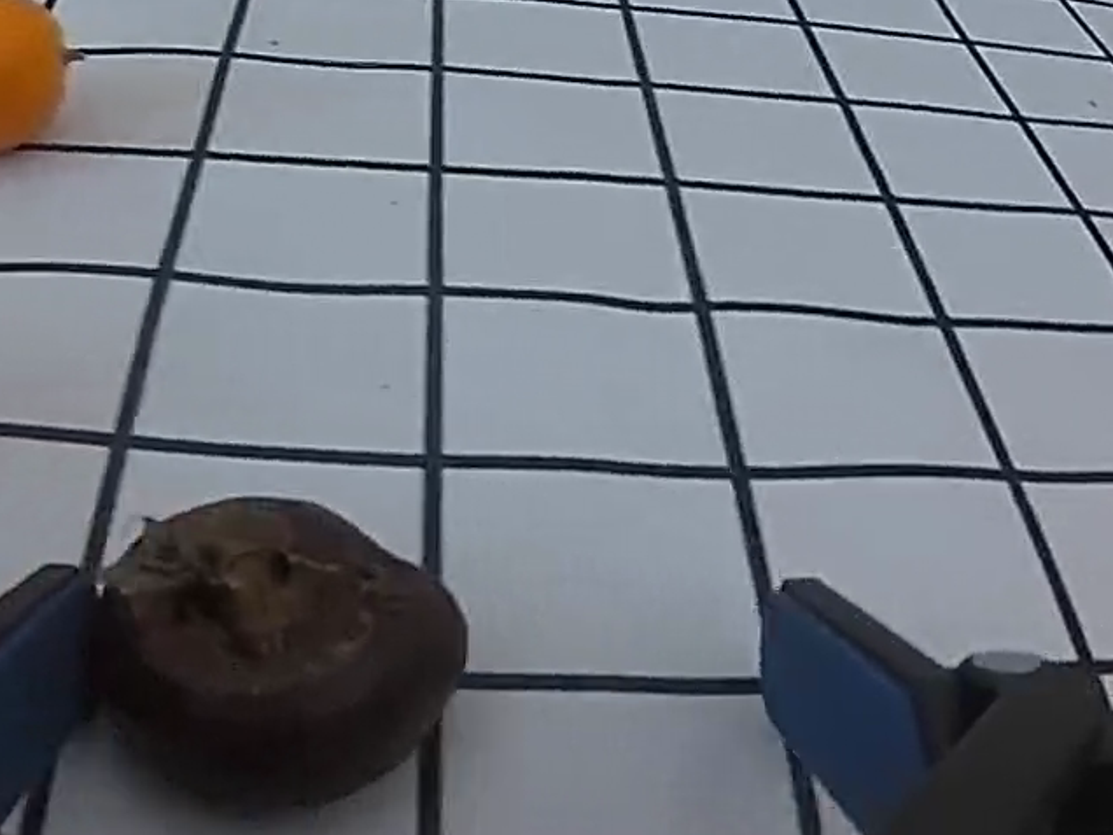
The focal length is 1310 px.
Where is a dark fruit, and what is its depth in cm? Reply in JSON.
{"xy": [272, 660], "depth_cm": 12.2}
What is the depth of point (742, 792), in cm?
15.1
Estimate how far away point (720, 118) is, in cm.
28.1
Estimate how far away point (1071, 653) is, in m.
0.168
